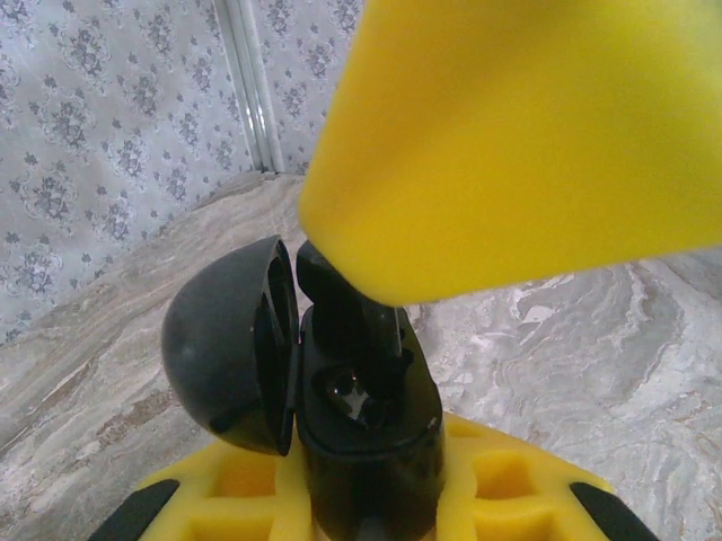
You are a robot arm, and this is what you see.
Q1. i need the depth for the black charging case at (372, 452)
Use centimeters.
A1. 5.2 cm or so.

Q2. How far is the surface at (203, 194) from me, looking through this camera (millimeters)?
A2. Depth: 718 mm.

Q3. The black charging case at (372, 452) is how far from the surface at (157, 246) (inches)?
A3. ~23.8 in

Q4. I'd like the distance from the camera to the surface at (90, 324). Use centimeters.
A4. Looks like 46.7 cm.

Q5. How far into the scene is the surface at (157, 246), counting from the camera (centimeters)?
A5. It's about 58.7 cm away.

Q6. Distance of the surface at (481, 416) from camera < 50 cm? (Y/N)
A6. Y.

